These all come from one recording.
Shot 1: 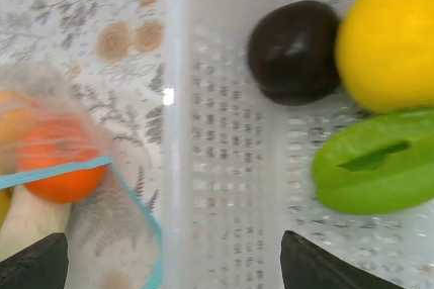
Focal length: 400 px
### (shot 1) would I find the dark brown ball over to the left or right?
right

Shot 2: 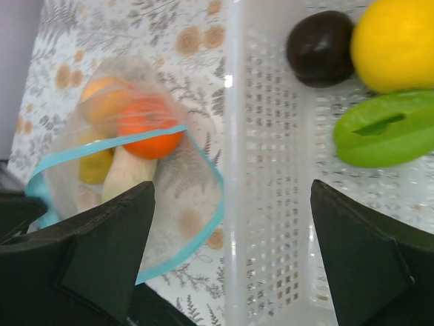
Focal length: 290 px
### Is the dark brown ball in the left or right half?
right

